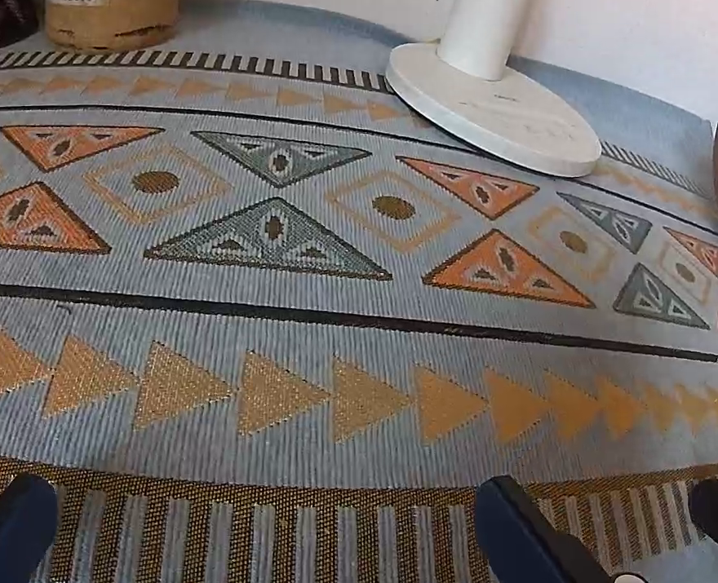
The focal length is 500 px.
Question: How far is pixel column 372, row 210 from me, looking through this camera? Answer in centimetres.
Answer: I'd say 20.6 cm.

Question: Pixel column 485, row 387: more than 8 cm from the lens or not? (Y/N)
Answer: Y

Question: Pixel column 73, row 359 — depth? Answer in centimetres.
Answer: Somewhere near 12.3 cm.

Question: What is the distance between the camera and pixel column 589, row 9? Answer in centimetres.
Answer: It's about 36.0 cm away.

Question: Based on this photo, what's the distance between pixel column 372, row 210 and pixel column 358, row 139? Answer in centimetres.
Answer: roughly 5.8 cm

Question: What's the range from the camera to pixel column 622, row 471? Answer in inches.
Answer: About 5.9 in.

